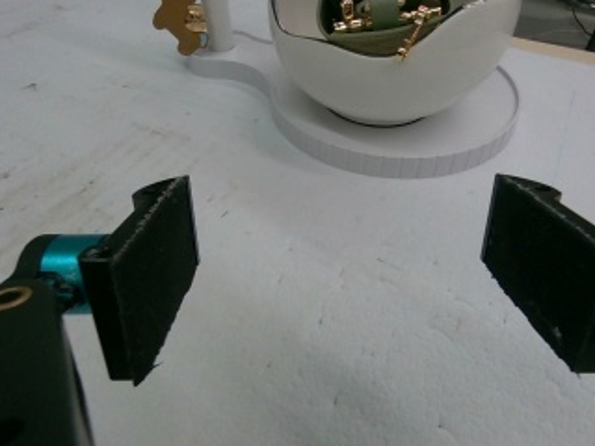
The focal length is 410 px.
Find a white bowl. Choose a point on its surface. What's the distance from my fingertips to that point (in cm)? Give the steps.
Where the fingertips would meet: pixel (339, 246), depth ~ 11.2 cm
White bowl: pixel (382, 90), depth ~ 19.9 cm
Ahead = object depth - fingertip depth = 19.9 - 11.2 = 8.7 cm
Right of the fingertips ~ 2.8 cm
Down from the fingertips ~ -7.2 cm
Distance = sqrt(ahead**2 + right**2 + down**2) = sqrt(8.7**2 + 2.8**2 + (-7.2)**2) = 11.6 cm
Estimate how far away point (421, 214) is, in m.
0.21
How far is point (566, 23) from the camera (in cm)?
188.6
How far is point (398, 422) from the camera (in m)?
0.14
